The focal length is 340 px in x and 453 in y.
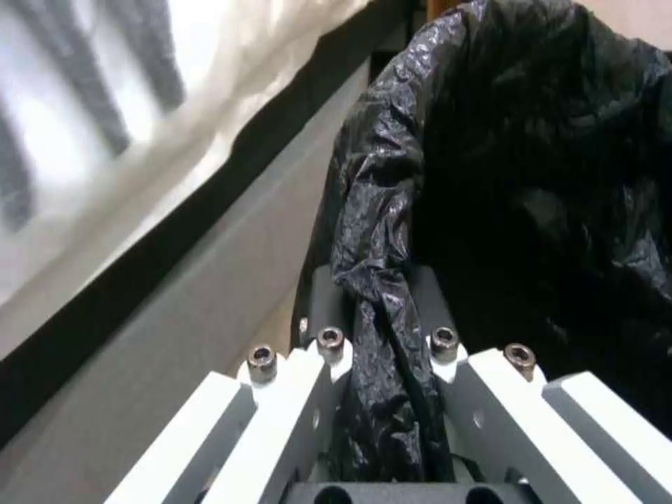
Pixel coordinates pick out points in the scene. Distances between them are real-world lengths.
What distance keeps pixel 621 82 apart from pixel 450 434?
15.8 cm

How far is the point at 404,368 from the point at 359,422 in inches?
0.65

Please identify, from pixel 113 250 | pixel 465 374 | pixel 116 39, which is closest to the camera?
pixel 465 374

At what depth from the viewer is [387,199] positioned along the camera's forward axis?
114 millimetres

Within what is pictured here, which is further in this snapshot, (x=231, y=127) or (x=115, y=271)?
(x=231, y=127)

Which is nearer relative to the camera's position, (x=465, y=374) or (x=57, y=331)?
(x=465, y=374)

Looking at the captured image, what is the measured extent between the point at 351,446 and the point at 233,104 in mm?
352

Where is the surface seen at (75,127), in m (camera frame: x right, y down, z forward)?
(-0.162, -0.059, 0.209)

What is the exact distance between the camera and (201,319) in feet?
1.446

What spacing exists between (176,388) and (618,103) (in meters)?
0.461

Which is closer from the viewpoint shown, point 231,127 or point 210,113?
point 210,113

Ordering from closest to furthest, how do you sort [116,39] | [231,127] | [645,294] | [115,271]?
[645,294]
[116,39]
[115,271]
[231,127]

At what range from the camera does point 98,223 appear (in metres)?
0.237

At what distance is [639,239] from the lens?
0.179m

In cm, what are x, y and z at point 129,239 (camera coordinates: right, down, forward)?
(-17.0, -1.0, 27.6)

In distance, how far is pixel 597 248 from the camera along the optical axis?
18.8 centimetres

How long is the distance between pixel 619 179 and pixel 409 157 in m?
0.139

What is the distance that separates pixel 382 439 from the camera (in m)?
0.089

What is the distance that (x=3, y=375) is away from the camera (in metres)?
0.242

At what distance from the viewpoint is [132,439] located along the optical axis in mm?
381

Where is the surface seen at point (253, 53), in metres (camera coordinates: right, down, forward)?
(-0.098, -0.176, 0.395)

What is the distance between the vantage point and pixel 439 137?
0.154m

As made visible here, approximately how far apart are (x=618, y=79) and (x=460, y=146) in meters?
0.076
